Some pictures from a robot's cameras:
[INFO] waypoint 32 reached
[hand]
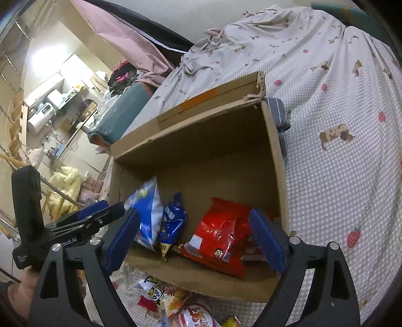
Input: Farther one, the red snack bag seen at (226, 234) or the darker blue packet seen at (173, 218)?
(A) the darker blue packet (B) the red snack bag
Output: A
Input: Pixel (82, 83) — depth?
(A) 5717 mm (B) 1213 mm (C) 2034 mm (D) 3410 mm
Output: C
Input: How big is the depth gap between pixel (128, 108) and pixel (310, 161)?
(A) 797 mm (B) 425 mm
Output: B
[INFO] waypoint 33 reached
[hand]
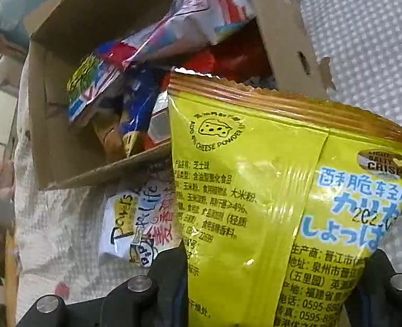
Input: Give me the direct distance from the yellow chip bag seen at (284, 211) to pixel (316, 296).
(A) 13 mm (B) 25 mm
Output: B
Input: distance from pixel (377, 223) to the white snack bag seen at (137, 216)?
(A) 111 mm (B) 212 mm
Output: B
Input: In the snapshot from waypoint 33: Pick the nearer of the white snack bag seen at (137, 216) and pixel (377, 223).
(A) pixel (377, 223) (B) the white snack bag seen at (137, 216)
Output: A
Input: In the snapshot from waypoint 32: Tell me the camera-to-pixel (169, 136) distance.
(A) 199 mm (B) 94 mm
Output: A
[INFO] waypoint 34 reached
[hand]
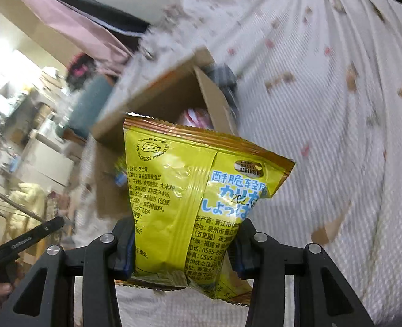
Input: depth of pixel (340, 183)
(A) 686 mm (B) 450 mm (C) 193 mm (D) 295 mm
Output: C
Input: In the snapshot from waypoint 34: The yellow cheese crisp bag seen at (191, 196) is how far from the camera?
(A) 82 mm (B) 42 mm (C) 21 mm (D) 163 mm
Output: A
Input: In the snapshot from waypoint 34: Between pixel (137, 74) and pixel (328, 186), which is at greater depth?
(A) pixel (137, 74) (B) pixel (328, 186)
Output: A
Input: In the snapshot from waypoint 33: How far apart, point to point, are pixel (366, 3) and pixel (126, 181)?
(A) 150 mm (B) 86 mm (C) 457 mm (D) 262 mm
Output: D
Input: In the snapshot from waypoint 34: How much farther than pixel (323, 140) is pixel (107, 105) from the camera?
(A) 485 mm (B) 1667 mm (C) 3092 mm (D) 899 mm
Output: A
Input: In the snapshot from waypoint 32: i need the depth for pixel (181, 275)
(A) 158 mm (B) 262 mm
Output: A
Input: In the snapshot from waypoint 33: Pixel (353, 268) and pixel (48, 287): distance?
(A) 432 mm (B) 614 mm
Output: A
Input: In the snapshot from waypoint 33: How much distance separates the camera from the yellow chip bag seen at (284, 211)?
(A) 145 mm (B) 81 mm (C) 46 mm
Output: B
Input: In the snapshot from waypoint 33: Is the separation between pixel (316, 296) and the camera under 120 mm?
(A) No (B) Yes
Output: B
